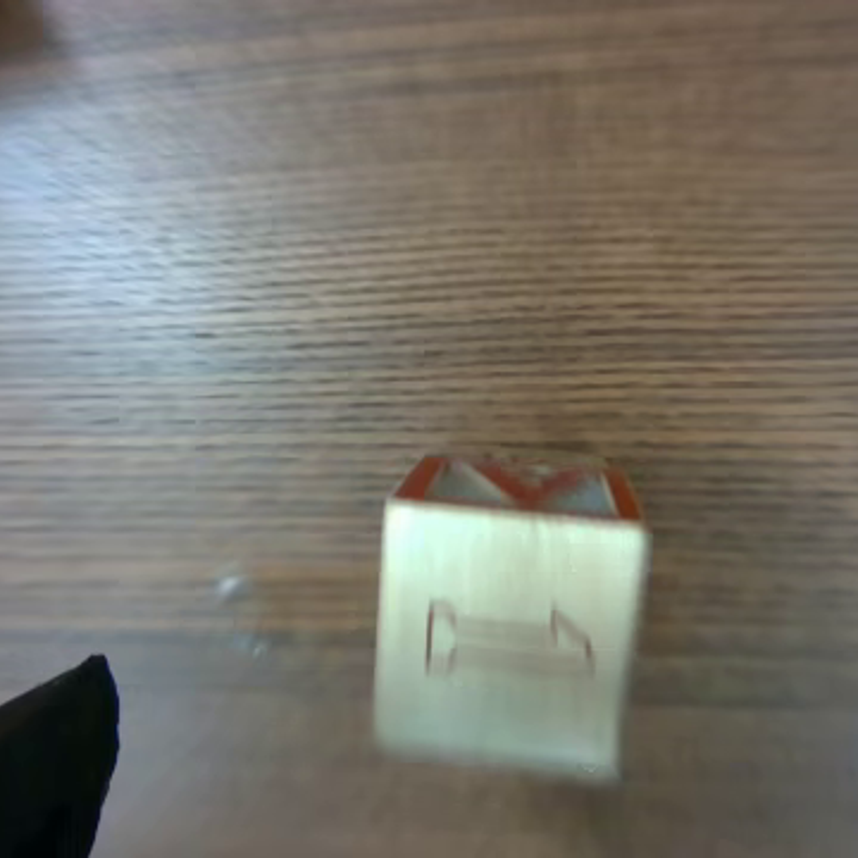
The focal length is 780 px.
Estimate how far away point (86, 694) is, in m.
0.089
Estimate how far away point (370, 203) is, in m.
0.140
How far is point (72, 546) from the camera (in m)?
0.156
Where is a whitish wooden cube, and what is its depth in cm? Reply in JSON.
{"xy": [513, 527], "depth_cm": 8.4}
